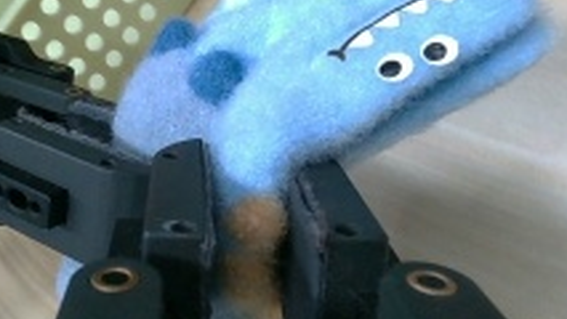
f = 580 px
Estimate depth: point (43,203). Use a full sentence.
The z-distance from the camera to point (43,203) is 114 millimetres.
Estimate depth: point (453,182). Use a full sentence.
The z-distance from the camera to point (453,182) is 206 millimetres.
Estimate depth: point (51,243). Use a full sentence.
The z-distance from the camera to point (51,243) is 123 millimetres.
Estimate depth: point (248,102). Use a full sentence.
The z-distance from the camera to point (248,102) is 99 millimetres.
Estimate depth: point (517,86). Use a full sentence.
The z-distance from the camera to point (517,86) is 211 millimetres.
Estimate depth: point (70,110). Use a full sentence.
The z-distance from the camera to point (70,110) is 152 millimetres.
